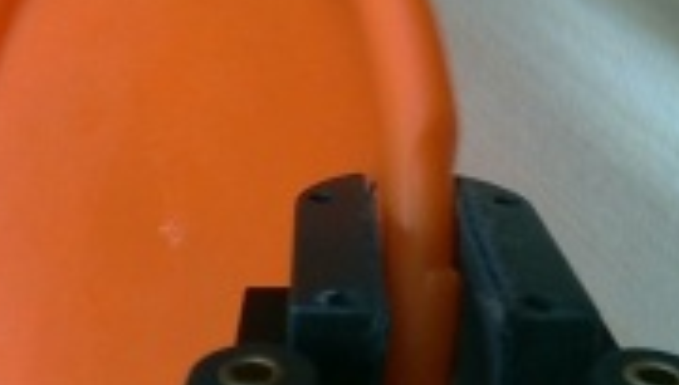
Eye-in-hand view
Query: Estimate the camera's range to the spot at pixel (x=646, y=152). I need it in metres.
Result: 0.140 metres
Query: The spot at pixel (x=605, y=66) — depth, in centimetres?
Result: 14.7 centimetres
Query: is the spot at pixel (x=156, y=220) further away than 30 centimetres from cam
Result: No
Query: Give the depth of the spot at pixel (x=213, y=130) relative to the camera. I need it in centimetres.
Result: 16.2 centimetres
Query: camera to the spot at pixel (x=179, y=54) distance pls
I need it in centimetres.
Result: 16.9 centimetres
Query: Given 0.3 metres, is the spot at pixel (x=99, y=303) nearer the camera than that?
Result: Yes
